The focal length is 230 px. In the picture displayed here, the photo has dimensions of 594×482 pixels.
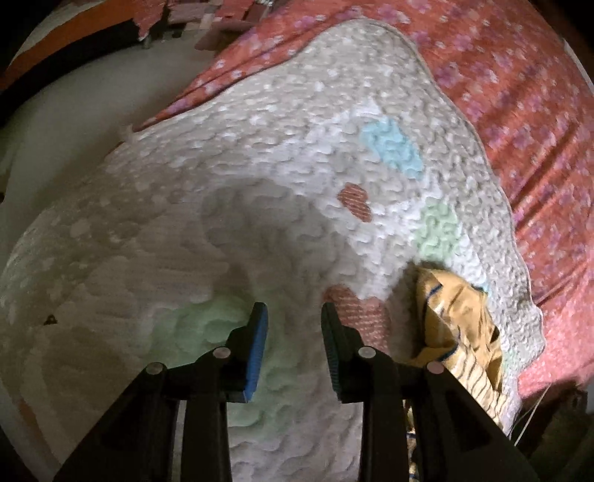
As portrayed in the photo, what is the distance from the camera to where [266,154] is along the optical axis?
197 millimetres

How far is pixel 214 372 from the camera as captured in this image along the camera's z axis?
6.5cm

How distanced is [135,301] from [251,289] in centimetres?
7.5

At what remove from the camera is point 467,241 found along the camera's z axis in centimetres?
27.0

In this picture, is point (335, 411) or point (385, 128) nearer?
point (335, 411)

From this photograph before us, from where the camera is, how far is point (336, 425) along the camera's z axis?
13.3 cm

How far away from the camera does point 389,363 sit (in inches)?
2.81

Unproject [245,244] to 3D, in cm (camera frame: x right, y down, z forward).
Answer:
(-3.5, -0.3, 15.5)

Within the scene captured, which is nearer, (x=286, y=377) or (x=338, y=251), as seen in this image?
(x=286, y=377)

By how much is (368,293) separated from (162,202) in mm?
187

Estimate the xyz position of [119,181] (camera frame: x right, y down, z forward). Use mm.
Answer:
(-136, -51, 131)

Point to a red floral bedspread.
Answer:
(520, 122)

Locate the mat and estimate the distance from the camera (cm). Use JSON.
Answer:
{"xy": [222, 207], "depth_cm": 15.8}

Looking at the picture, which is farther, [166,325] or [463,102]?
[463,102]

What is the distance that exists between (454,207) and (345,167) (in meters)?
0.171

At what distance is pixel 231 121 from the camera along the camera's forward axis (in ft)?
0.641

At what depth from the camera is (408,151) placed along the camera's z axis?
247 millimetres

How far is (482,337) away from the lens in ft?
0.829

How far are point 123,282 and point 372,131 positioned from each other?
0.289 m
